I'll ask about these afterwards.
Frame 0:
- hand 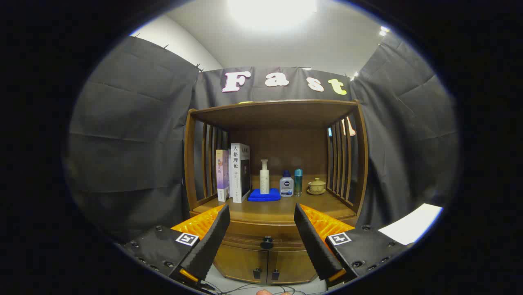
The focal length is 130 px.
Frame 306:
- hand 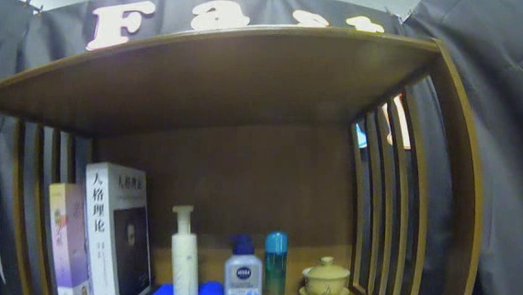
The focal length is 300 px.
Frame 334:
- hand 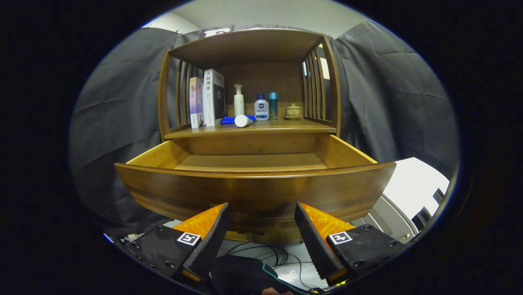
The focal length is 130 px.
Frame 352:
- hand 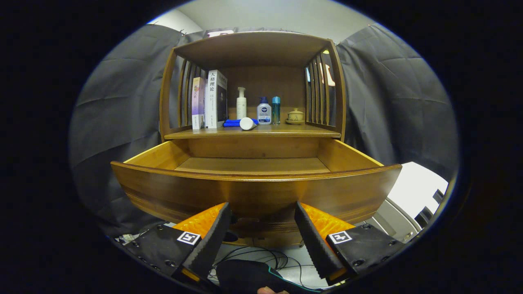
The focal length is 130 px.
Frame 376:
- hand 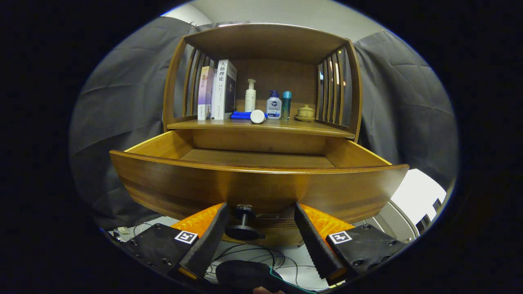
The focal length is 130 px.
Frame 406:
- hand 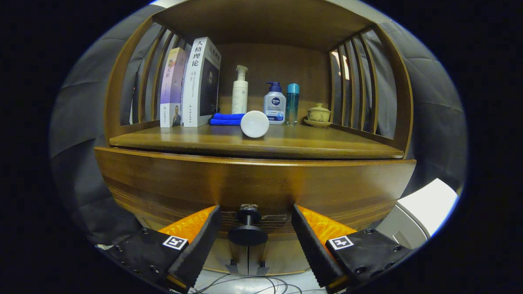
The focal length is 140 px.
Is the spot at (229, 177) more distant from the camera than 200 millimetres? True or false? false
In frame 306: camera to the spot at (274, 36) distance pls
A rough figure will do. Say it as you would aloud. two hundred seventy-seven millimetres
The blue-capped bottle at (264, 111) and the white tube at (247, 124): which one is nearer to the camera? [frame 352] the white tube
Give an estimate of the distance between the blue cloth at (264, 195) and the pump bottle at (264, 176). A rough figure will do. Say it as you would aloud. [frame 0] one hundred millimetres
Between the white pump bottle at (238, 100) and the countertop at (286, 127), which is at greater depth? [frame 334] the white pump bottle
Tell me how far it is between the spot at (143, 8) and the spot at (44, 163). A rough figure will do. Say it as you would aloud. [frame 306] one thousand eighty-two millimetres
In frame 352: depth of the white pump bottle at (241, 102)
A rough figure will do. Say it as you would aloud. five hundred thirty-two millimetres
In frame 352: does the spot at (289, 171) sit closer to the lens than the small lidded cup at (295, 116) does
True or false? true
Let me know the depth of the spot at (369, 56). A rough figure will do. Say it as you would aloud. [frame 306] three hundred seven millimetres
